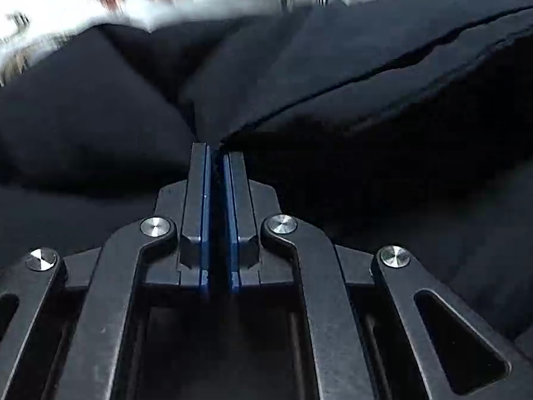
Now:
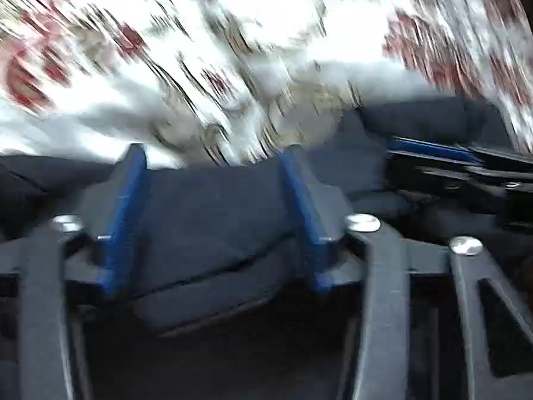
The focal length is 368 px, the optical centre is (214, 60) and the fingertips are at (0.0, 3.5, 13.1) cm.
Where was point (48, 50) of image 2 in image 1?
out of view
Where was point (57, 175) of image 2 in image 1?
[214, 28]
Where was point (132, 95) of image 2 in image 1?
out of view
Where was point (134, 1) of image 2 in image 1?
out of view
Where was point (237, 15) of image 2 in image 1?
out of view
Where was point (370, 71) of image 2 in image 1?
out of view
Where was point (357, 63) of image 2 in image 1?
out of view
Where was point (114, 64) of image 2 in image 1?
out of view
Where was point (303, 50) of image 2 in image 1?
out of view
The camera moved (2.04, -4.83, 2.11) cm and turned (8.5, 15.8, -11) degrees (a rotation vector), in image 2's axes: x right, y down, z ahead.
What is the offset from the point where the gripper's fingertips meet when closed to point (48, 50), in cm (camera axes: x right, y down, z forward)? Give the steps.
Same point in image 1: out of view, so can't triangulate
Estimated depth ~ 24.2 cm
Right of the camera ~ -11.8 cm
Down from the camera ~ -0.7 cm
Offset = (right, down, depth) - fingertips = (-11.8, -0.7, 24.2) - (0.0, 3.5, 13.1) = (-11.8, -4.2, 11.1) cm
Between the fingers? no
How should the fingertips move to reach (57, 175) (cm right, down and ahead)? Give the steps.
Same point in image 1: (214, 28)
Lens distortion: too large to triangulate
Estimated depth ~ 15.3 cm
Right of the camera ~ -7.2 cm
Down from the camera ~ 5.3 cm
Offset = (right, down, depth) - fingertips = (-7.2, 5.3, 15.3) - (0.0, 3.5, 13.1) = (-7.2, 1.8, 2.2) cm
Between the fingers? no
